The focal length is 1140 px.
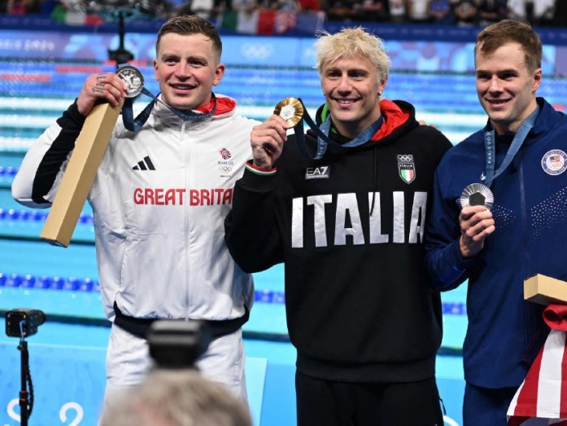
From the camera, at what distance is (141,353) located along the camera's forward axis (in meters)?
3.37

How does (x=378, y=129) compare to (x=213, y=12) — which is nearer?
(x=378, y=129)

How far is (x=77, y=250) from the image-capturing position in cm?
850

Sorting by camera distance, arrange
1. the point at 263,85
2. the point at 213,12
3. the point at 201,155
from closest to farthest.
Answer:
the point at 201,155 < the point at 263,85 < the point at 213,12

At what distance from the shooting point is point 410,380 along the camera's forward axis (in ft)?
10.4

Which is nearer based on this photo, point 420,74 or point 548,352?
point 548,352

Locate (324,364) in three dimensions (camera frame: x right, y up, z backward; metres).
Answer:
(0.12, -0.43, -3.24)

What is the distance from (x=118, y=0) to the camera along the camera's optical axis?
1136 centimetres

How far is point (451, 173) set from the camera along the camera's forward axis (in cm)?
320

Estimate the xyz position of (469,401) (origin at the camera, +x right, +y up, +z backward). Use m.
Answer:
(0.53, -0.53, -3.20)

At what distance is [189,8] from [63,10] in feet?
7.44

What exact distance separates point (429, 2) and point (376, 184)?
15.9 meters

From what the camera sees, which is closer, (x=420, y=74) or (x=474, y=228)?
(x=474, y=228)

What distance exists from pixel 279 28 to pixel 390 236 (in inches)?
601

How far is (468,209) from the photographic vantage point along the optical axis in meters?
2.92

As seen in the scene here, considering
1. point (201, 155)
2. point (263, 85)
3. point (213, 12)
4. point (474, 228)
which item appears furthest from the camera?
point (213, 12)

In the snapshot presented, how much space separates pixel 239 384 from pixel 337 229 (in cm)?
56

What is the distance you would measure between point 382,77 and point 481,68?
0.95 ft

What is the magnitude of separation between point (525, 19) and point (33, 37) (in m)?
7.61

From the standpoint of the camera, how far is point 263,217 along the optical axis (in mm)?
3229

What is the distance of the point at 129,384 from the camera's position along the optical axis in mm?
3383

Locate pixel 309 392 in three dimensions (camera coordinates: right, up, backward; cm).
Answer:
(8, -52, -327)

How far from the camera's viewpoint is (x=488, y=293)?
317 cm
